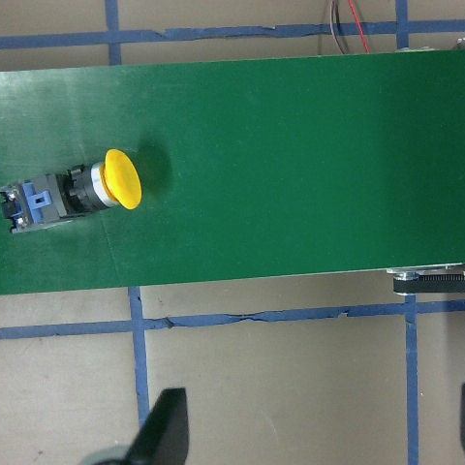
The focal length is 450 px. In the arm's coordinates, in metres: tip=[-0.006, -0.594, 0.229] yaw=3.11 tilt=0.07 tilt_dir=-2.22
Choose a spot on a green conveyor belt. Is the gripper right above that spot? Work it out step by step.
Green conveyor belt: at (357, 162)
Going straight down, the gripper lands at: (292, 292)
Error right in the picture: about 0.043 m
Error up in the picture: about 0.101 m
Picture right, in the arm's axes = (cos(yaw), sin(yaw)) = (cos(3.11), sin(3.11)) = (-1.000, 0.032)
Picture up, in the arm's axes = (-sin(yaw), cos(yaw)) = (-0.032, -1.000)
Move = error right * picture right + error up * picture up = 0.043 * (-1.000, 0.032) + 0.101 * (-0.032, -1.000) = (-0.046, -0.100) m
Goal = tip + move = (-0.006, -0.594) + (-0.046, -0.100) = (-0.052, -0.694) m
Length of the move = sqrt((-0.046)^2 + (-0.100)^2) = 0.110 m
Lined up (within 0.02 m)? 0.110 >= 0.02, so no
